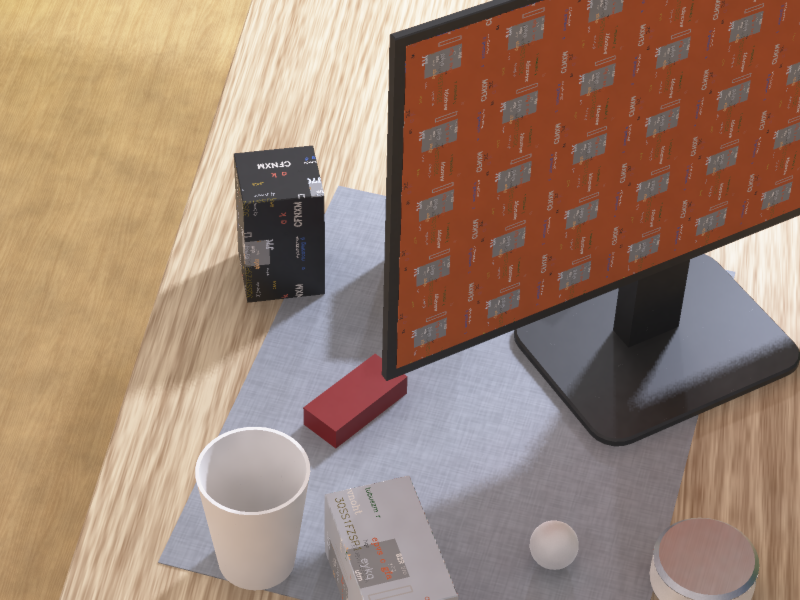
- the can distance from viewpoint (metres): 1.6
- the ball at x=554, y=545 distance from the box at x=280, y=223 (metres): 0.4
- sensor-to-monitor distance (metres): 1.6
